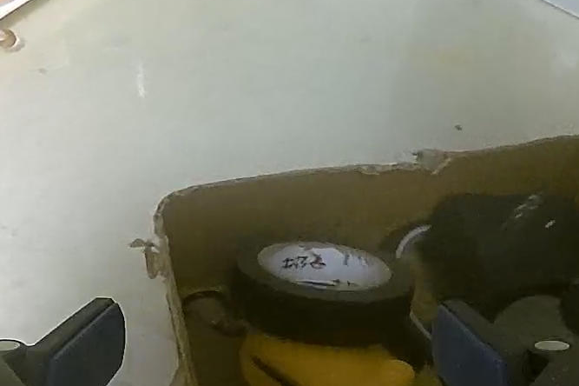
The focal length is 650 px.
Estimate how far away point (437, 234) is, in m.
0.290
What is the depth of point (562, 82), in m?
0.468
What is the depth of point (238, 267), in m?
0.241
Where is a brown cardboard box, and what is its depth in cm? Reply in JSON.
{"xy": [345, 205], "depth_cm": 28.2}
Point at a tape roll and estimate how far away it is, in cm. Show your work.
Pixel: (316, 291)
Endpoints: (233, 281), (410, 303)
Size in pixels = √((410 - 233)² + (303 - 281)²) = 178 px
True size ≈ 6.6 cm
Distance from the camera = focal length · true size / size in pixels = 650 · 6.6 / 178 = 24.1 cm
